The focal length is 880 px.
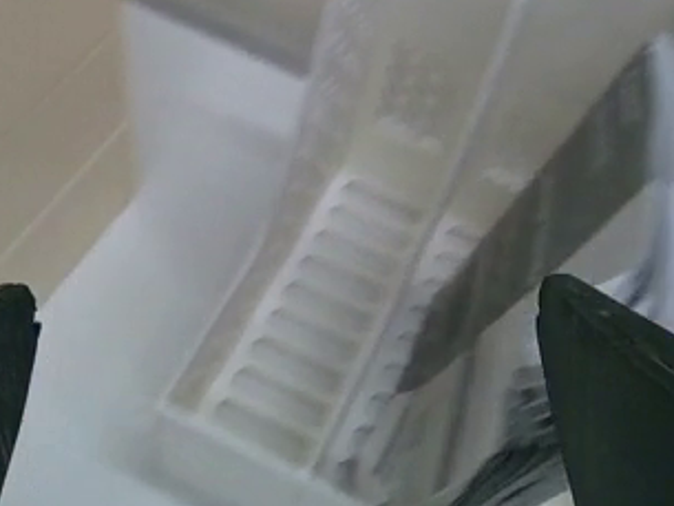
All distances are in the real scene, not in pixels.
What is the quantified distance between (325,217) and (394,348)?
0.107 metres

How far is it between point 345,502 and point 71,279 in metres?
0.245

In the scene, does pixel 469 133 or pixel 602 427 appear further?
pixel 469 133

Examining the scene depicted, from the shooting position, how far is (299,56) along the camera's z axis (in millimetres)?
697

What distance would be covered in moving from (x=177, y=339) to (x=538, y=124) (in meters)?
0.258

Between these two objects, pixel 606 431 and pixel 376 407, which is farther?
pixel 376 407

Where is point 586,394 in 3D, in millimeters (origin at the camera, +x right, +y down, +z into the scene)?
(35, 20, 126)

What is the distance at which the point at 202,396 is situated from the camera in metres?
0.519

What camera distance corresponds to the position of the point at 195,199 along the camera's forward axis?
60.8 cm

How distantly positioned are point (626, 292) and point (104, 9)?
29.4cm

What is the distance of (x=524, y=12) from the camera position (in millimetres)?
442

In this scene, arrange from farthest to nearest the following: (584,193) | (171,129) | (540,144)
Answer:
(171,129), (540,144), (584,193)

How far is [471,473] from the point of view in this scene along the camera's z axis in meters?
0.402

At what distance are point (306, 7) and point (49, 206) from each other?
273 millimetres

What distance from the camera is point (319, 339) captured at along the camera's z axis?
56.1cm

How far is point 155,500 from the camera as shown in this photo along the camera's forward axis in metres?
0.496

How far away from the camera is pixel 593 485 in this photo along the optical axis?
4.91 inches

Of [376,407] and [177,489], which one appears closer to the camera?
[177,489]

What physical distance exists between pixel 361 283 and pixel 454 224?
0.273 ft

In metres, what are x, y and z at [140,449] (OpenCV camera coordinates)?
(-0.113, 0.113, 0.510)

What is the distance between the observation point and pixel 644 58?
37.4cm

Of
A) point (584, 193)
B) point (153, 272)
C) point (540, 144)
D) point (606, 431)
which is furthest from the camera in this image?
point (153, 272)

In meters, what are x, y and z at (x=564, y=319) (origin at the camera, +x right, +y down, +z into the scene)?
(0.035, 0.010, 0.137)
